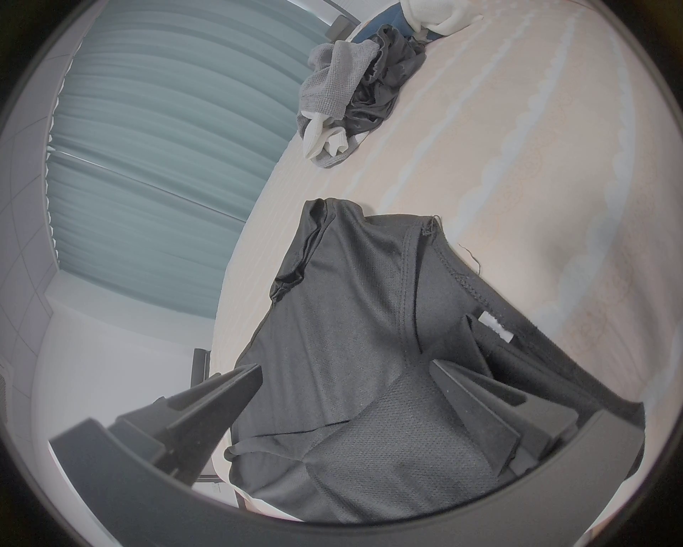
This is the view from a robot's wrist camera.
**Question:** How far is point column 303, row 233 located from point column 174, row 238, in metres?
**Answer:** 1.88 m

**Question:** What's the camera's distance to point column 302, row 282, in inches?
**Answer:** 9 in

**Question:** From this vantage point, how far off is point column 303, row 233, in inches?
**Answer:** 10 in

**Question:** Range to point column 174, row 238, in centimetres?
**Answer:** 135 cm

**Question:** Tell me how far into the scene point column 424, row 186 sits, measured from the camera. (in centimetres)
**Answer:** 14 cm

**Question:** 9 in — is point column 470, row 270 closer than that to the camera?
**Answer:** yes

